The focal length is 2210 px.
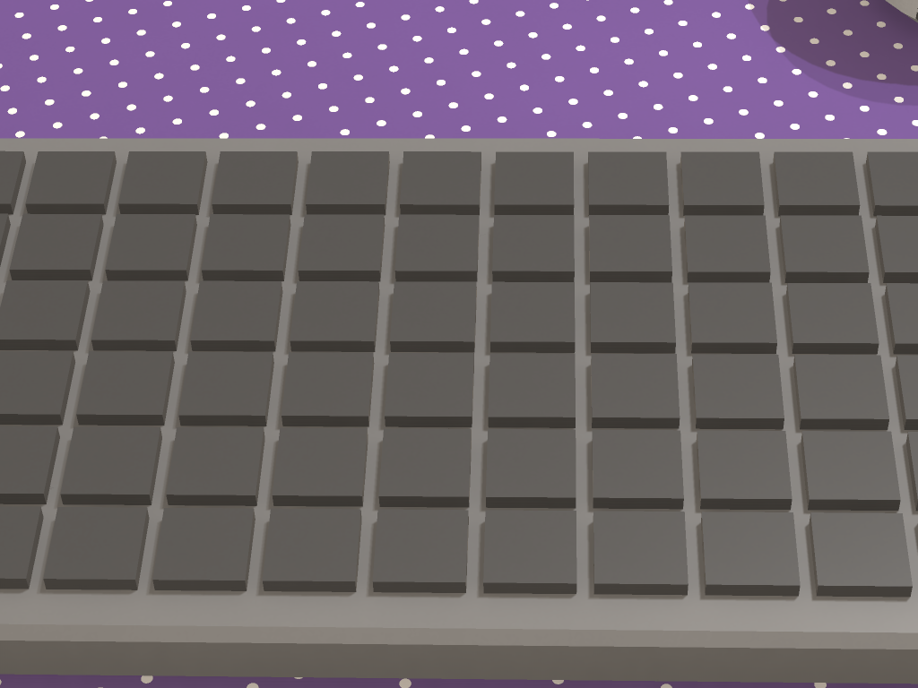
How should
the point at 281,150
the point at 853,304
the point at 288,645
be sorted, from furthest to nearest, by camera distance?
the point at 281,150 → the point at 853,304 → the point at 288,645

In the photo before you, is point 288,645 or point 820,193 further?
point 820,193

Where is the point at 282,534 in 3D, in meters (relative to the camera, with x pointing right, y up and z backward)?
(-0.031, -0.033, -0.387)

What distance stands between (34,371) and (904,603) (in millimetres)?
165

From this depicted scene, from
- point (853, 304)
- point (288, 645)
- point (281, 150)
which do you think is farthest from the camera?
point (281, 150)

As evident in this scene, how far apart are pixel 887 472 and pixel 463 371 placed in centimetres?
8.0

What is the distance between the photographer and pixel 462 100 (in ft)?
1.61

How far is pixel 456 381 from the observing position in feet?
1.35

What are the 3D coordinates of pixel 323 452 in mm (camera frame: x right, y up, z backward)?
(-25, -20, -400)

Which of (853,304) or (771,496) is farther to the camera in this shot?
(853,304)

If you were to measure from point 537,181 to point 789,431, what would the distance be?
0.08 m

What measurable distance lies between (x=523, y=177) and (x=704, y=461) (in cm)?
8.2

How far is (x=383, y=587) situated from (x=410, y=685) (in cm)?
1.9

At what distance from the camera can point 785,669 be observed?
0.38 meters

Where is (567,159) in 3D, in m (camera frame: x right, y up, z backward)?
(0.022, 0.038, -0.453)

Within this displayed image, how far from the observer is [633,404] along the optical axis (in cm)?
40.6

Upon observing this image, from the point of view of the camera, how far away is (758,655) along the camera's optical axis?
375mm

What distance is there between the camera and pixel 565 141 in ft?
1.51

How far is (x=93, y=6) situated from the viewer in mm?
519

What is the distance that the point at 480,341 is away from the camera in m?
0.42

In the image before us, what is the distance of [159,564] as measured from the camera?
38.3 centimetres

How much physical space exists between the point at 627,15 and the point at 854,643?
19.0 cm

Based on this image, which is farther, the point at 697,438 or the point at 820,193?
the point at 820,193
